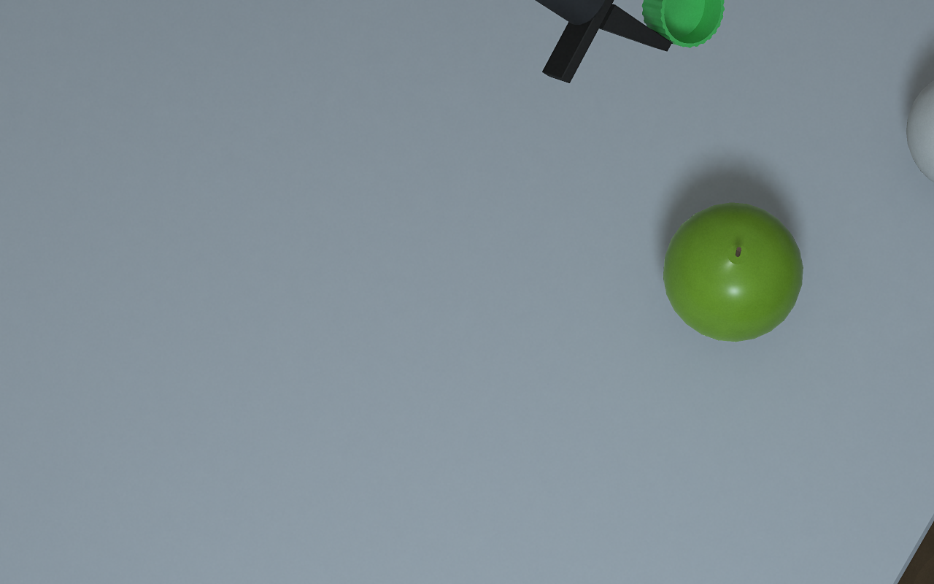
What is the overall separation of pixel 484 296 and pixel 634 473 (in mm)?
127

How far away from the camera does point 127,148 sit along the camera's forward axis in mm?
1777

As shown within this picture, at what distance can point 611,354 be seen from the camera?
174.4cm

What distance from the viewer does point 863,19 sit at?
1.793 metres

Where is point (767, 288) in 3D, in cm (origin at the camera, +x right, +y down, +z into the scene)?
(15.7, -0.2, 168.8)

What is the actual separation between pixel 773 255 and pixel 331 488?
0.267 meters

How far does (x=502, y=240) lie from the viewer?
176.1 centimetres

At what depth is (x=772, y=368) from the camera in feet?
5.712

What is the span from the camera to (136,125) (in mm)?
1780

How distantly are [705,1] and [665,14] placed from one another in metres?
0.025

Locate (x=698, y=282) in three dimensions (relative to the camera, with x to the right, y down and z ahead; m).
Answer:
(0.121, -0.005, 1.690)

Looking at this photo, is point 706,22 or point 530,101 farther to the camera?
point 530,101

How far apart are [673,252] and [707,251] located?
24mm

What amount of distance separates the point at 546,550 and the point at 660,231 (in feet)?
0.616

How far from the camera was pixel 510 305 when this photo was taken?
175.1 cm

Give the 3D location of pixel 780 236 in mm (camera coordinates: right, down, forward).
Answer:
(165, -29, 1699)

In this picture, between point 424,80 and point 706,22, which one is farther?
point 424,80

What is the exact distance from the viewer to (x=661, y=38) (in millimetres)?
1637

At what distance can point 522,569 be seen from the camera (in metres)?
1.713
